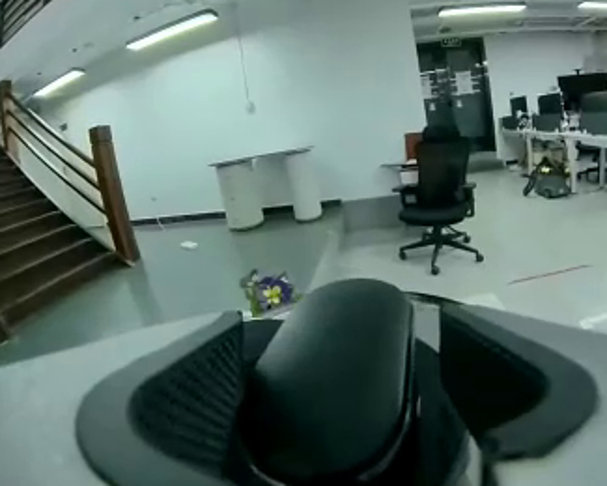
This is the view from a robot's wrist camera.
Q: I want to know how far point column 210, row 98 is from the camera. [m] Tell me briefly.
A: Roughly 3.05 meters.
Q: What's the straight distance from point column 510, row 309 over to point column 241, row 129? [m] Tell me briefly.
A: Approximately 3.11 meters.
Q: Which one is more in the foreground, point column 510, row 309 or point column 546, row 228? Tell me briefly.
A: Point column 510, row 309, I think.
